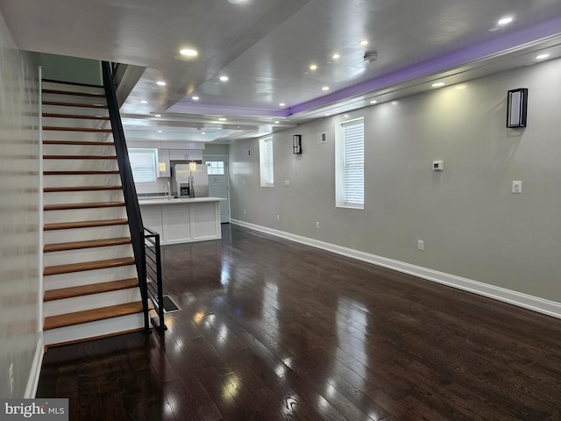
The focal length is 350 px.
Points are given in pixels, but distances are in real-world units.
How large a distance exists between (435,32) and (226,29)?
196 cm

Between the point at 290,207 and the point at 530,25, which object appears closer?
the point at 530,25

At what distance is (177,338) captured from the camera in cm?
313

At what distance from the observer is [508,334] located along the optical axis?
10.2ft

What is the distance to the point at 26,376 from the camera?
220cm

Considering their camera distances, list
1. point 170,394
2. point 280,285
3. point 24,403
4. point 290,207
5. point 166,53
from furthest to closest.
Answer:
point 290,207 → point 280,285 → point 166,53 → point 170,394 → point 24,403

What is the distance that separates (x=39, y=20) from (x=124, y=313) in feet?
7.78

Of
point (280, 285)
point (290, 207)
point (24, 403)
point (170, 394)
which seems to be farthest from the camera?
point (290, 207)

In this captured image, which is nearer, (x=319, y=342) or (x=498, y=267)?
(x=319, y=342)

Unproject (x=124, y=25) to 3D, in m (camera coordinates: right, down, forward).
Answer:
(-1.07, -1.27, 2.41)

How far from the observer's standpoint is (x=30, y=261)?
8.42 ft

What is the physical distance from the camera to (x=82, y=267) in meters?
3.36

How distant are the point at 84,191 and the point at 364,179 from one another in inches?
158

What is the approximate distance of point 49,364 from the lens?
270 centimetres

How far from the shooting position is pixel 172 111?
5816 millimetres

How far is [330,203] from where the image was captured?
6.55 metres

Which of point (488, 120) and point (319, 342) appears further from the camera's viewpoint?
point (488, 120)

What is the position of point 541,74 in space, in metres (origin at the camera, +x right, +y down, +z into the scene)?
(2.56, -1.34, 3.44)

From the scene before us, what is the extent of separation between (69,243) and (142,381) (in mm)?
1793

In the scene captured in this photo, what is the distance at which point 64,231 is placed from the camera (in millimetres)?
3572

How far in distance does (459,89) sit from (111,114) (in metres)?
4.24

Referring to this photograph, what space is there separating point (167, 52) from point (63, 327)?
2.50 m

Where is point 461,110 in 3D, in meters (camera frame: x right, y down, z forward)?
(2.17, -1.19, 4.19)
